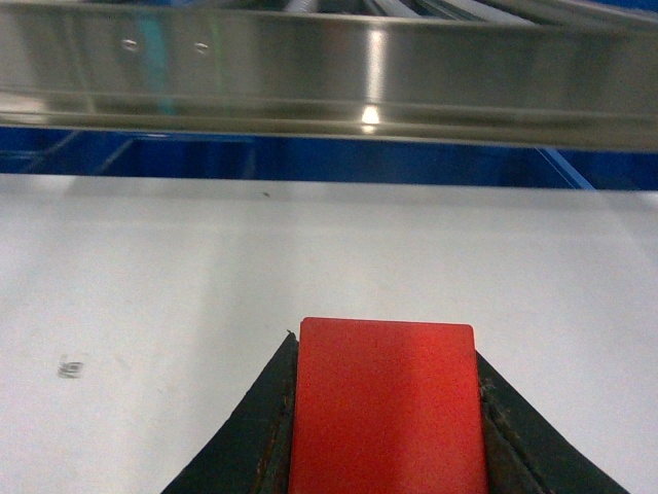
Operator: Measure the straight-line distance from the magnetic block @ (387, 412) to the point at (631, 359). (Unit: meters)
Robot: Looks like 0.358 m.
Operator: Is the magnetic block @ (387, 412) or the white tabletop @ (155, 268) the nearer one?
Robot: The magnetic block is closer to the camera.
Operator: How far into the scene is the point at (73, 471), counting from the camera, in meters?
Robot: Looks like 0.258 m.
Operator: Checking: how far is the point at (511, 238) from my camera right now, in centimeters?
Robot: 43.9 cm.
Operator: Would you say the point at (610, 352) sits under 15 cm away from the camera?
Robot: No.
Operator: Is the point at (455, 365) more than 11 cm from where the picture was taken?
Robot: No.
